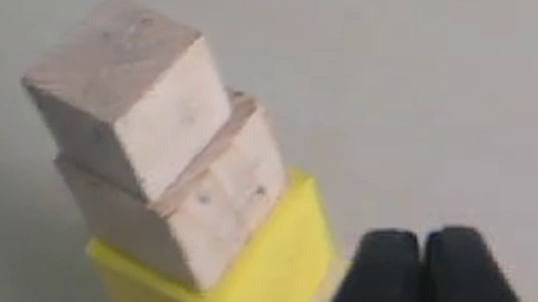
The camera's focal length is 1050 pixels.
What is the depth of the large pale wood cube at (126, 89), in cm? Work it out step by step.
True size: about 5.3 cm
Opposite edges: (71, 34), (193, 156)
Size in pixels = sqrt((193 - 71)^2 + (156 - 34)^2) = 173 px
Distance from the camera = focal length * true size / size in pixels = 1050 * 5.3 / 173 = 32.2 cm
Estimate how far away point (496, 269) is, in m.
0.102
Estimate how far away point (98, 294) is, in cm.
52.8
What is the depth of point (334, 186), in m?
0.555
